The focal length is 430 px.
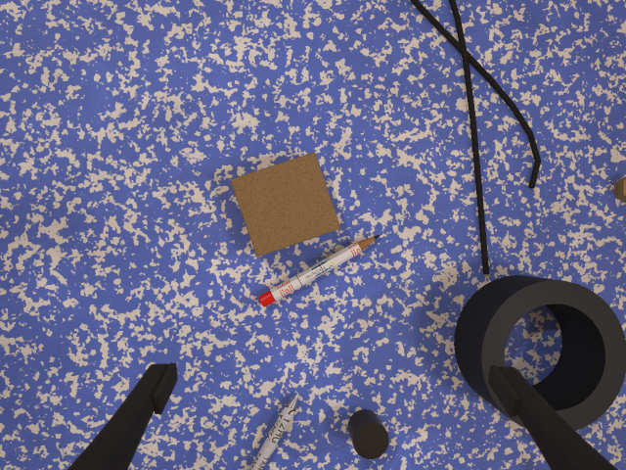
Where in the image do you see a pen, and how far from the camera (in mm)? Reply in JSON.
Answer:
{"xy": [275, 435], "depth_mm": 331}

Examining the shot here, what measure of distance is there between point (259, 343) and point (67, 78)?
25.3 cm

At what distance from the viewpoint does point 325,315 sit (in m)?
0.344

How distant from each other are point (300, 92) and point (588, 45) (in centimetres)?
24.8

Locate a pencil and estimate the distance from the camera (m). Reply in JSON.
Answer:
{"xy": [315, 271], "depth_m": 0.335}

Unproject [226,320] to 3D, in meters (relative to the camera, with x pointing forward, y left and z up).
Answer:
(0.338, 0.068, -0.067)

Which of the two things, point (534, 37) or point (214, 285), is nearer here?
point (214, 285)

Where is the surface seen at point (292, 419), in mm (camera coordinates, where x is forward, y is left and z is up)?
(341, 16, -146)

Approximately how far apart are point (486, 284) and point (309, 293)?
0.478ft

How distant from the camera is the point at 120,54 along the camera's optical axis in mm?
336

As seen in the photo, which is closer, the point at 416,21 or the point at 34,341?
the point at 34,341

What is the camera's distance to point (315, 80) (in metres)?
0.347

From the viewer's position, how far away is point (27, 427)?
1.068ft

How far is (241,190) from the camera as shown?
314 millimetres

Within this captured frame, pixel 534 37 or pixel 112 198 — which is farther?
pixel 534 37

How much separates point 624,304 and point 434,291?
16.5cm

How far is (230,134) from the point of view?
1.119 ft

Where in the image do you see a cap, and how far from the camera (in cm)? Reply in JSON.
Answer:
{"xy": [368, 434], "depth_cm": 32.0}

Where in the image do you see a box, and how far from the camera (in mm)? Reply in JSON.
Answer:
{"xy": [285, 204], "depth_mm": 317}

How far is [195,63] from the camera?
1.115 feet

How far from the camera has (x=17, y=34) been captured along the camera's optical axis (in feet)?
1.082
